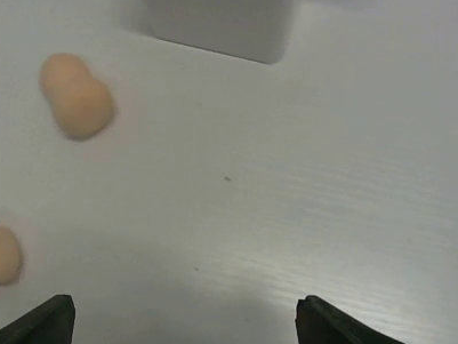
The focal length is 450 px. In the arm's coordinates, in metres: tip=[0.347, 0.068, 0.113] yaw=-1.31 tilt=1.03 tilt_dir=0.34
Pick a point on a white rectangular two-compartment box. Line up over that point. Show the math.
White rectangular two-compartment box: pixel (231, 7)
Where the gripper would land: (215, 310)
Error right in the picture ≈ 0.018 m
Error up in the picture ≈ 0.163 m
Picture right, in the arm's axes = (cos(yaw), sin(yaw)) = (cos(-1.31), sin(-1.31)) = (0.258, -0.966)
Picture up, in the arm's axes = (-sin(yaw), cos(yaw)) = (0.966, 0.258)
Move = error right * picture right + error up * picture up = 0.018 * (0.258, -0.966) + 0.163 * (0.966, 0.258) = (0.162, 0.025) m
Goal = tip + move = (0.347, 0.068) + (0.162, 0.025) = (0.509, 0.093) m
Length of the move = sqrt(0.162^2 + 0.025^2) = 0.164 m
Lined up already (within 0.02 m)? 0.164 >= 0.02, so no
